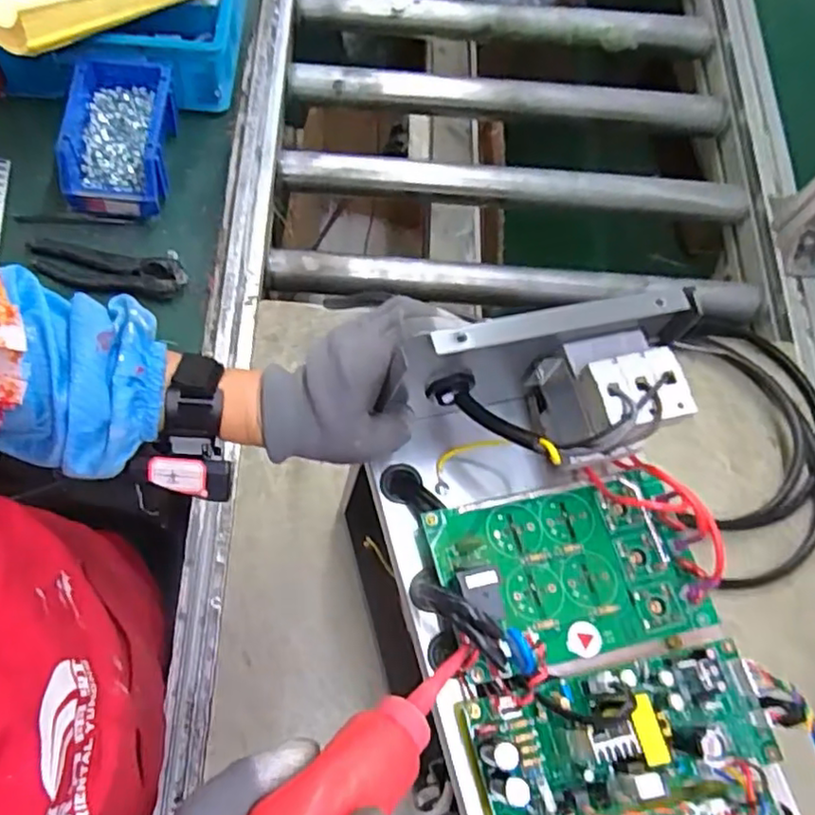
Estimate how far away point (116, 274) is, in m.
0.672
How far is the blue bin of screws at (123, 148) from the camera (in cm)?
69.9
